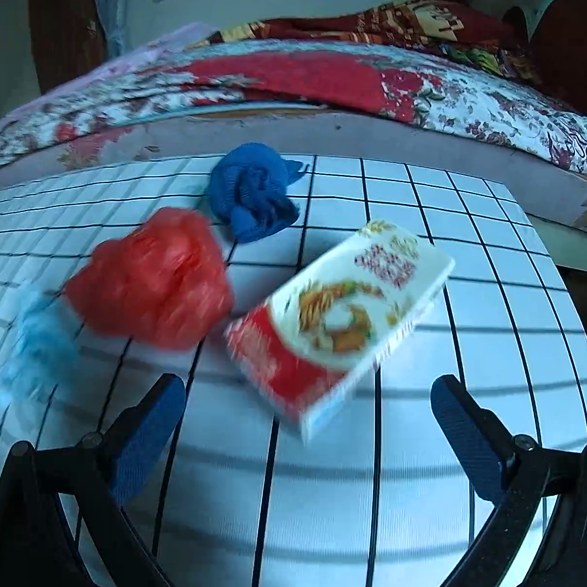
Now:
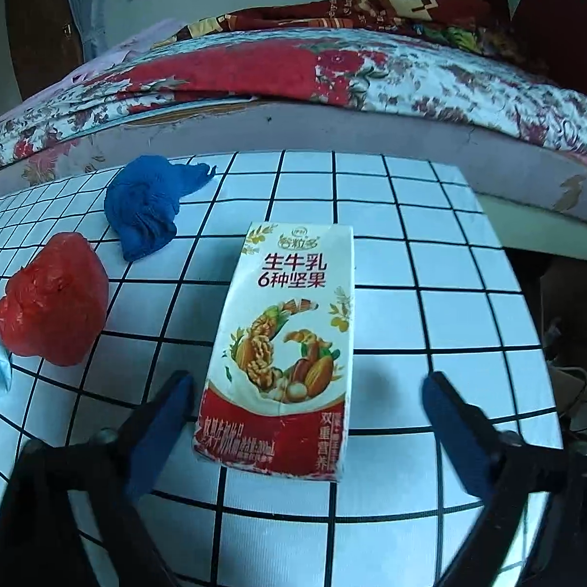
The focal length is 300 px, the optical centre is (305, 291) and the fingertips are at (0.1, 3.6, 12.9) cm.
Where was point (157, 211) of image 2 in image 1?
[278, 197]
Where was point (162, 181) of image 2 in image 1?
[275, 170]
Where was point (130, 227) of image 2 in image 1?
[246, 210]
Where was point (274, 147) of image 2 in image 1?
[344, 153]
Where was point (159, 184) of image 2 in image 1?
[273, 172]
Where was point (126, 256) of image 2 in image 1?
[238, 239]
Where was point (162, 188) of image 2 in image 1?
[276, 176]
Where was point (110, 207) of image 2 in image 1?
[220, 189]
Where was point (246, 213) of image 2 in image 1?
[340, 210]
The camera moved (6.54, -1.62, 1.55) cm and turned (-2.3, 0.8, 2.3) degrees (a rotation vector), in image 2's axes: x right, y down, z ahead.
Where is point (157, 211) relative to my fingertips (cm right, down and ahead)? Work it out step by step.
Match in image 1: (278, 197)
Lens distortion: too large to triangulate
Estimated depth ≈ 15.8 cm
Right of the camera ≈ -8.8 cm
Down from the camera ≈ -4.8 cm
From the fingertips = (right, down, depth) − fingertips = (-8.8, -4.8, 15.8) − (0.1, 3.6, 12.9) = (-8.9, -8.4, 2.9) cm
Between the fingers? no
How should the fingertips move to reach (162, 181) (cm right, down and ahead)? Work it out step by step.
Match in image 1: (275, 170)
Lens distortion: too large to triangulate
Estimated depth ≈ 16.4 cm
Right of the camera ≈ -9.0 cm
Down from the camera ≈ -6.9 cm
From the fingertips = (right, down, depth) − fingertips = (-9.0, -6.9, 16.4) − (0.1, 3.6, 12.9) = (-9.1, -10.5, 3.5) cm
Between the fingers? no
